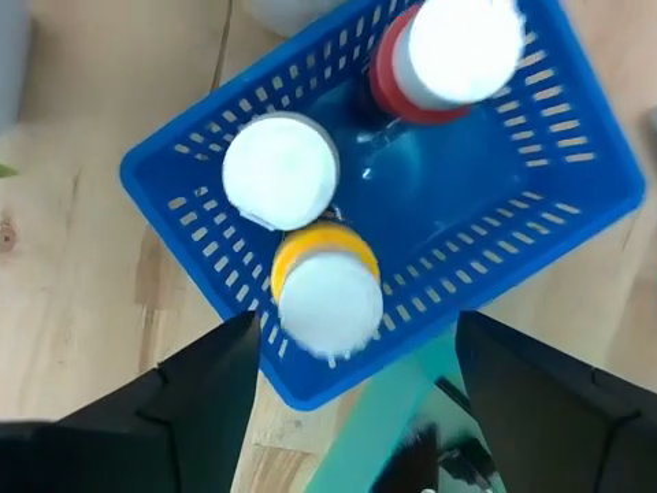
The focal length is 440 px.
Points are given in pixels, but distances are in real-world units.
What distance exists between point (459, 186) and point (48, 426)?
19.9 cm

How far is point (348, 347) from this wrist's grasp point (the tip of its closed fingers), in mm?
9

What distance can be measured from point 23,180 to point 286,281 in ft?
0.520

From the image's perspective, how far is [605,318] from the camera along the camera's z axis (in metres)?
0.230

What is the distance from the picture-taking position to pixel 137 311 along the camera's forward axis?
21.3 centimetres

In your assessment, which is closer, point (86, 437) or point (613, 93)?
point (86, 437)

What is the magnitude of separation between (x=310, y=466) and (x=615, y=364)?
0.562 feet

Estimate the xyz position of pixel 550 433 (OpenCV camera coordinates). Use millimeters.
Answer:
(36, 30, 71)

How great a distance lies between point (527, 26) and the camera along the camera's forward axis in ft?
0.512

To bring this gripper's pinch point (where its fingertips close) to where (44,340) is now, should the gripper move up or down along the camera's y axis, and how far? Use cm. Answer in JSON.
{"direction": "down", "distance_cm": 2.6}

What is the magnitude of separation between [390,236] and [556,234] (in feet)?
0.234

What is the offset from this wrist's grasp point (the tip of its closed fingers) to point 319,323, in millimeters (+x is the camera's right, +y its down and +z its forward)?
(-11, -1, 3)

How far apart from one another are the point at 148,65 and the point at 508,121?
159mm

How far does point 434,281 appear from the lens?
0.187 metres

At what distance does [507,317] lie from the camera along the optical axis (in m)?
0.226

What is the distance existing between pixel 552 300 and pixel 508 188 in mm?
64

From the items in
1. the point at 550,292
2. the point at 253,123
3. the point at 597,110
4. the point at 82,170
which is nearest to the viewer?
the point at 253,123

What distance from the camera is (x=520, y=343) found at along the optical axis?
8.6cm

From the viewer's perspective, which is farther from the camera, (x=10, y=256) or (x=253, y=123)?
(x=10, y=256)

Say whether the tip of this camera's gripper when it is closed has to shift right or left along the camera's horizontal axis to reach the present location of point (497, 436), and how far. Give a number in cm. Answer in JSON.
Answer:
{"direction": "right", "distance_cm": 2.5}

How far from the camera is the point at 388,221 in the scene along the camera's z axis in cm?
21.0

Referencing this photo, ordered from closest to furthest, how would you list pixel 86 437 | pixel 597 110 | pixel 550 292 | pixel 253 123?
pixel 86 437 < pixel 253 123 < pixel 597 110 < pixel 550 292

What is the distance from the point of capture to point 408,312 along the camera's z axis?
0.586 feet

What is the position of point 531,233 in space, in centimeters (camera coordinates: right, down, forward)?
(8.1, -0.5, 17.7)

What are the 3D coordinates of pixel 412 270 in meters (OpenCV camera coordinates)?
(0.038, 0.011, 0.203)

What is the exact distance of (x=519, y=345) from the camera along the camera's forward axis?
85 millimetres
